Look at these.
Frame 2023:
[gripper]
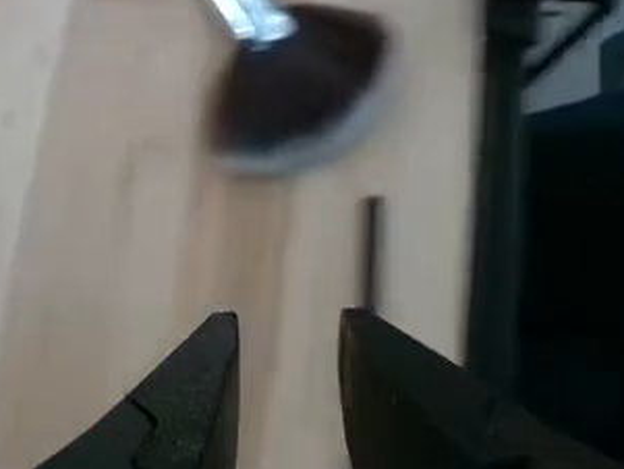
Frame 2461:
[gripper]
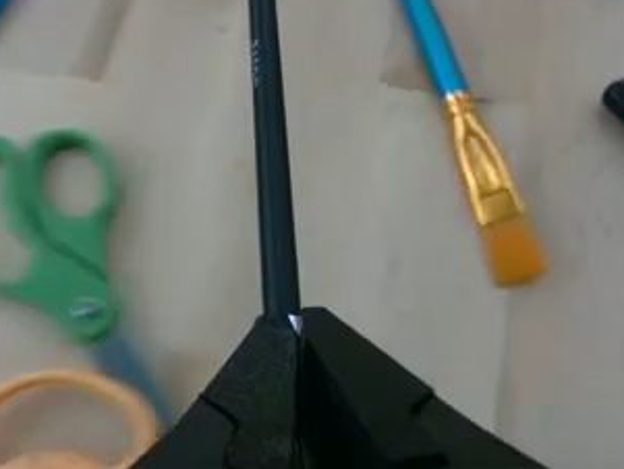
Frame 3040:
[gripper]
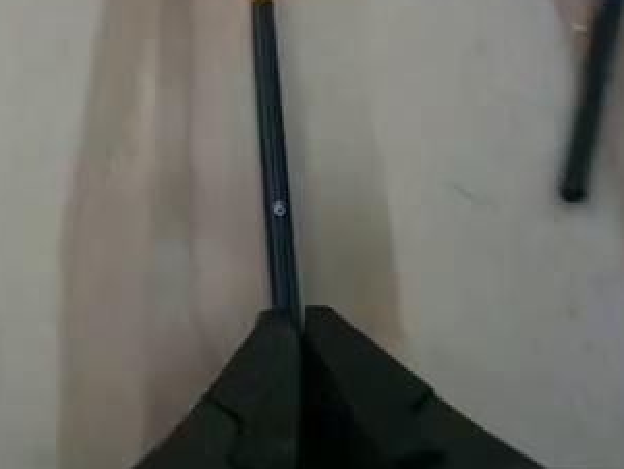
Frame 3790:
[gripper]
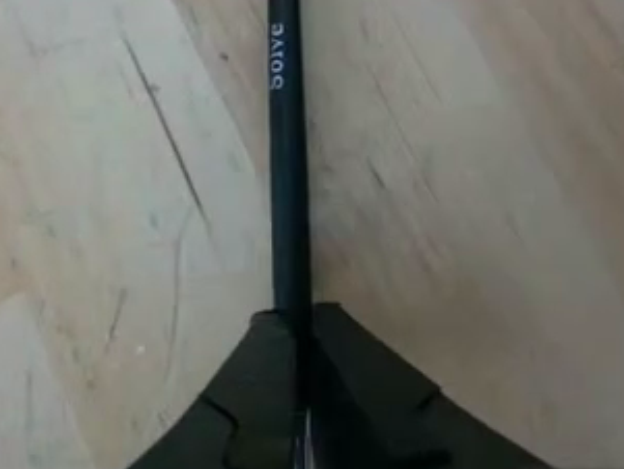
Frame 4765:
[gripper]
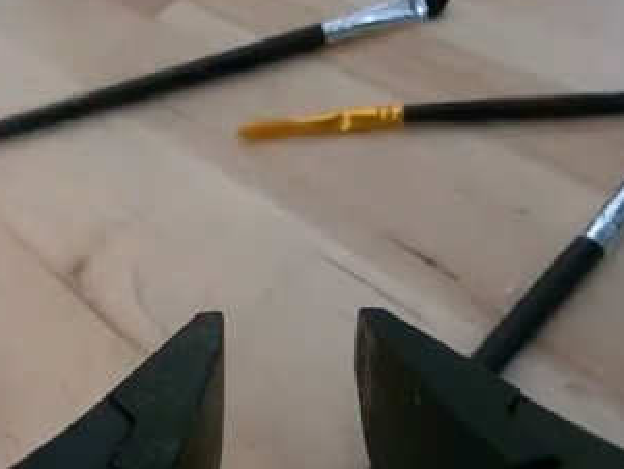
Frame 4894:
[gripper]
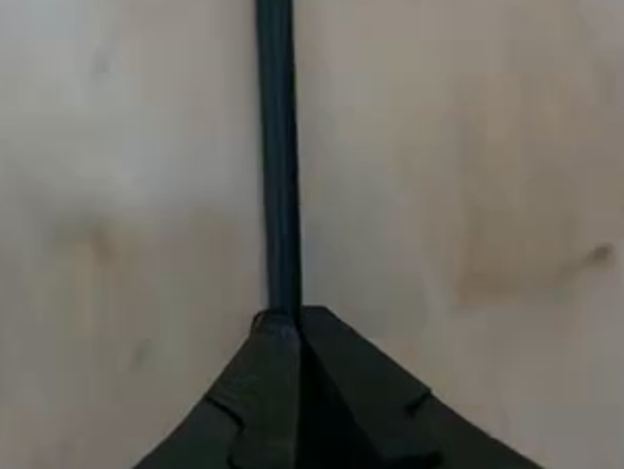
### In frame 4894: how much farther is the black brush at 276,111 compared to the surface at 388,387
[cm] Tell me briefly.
Looks like 3.2 centimetres.

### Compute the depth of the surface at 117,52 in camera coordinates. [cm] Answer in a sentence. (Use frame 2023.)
It's about 19.6 centimetres away.

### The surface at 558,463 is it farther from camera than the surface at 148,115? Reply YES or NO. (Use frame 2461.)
NO.

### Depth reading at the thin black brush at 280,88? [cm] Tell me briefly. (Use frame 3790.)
10.7 centimetres, roughly.

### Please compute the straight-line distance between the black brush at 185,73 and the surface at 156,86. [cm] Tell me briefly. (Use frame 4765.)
0.9 centimetres or so.

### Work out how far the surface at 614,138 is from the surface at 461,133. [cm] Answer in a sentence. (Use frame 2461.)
They're about 4.4 centimetres apart.

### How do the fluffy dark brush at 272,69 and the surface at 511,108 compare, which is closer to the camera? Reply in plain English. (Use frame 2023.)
The fluffy dark brush at 272,69, by the look of it.

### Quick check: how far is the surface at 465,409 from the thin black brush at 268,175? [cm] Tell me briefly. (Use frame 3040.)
Straight line: 5.3 centimetres.

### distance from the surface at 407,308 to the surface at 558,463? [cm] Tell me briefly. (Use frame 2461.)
5.1 centimetres or so.

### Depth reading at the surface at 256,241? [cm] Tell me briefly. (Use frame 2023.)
Depth: 20.2 centimetres.

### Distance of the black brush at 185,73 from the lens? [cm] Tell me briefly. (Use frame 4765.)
Roughly 18.1 centimetres from the viewpoint.

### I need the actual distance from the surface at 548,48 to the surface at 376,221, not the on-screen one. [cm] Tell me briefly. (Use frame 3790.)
About 4.0 centimetres.

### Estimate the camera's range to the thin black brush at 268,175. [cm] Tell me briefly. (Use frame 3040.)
Roughly 12.5 centimetres.

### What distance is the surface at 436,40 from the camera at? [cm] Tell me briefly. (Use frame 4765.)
Looks like 18.9 centimetres.

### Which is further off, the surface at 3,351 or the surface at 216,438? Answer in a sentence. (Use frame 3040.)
The farther one is the surface at 3,351.

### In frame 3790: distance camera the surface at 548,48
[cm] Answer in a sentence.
The depth is 11.3 centimetres.

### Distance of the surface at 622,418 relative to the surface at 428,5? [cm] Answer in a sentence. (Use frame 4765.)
I'd say 11.8 centimetres.

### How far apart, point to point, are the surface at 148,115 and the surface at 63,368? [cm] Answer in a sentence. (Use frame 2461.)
It comes to 8.1 centimetres.

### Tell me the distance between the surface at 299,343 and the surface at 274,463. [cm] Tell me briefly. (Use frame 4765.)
Approximately 2.5 centimetres.

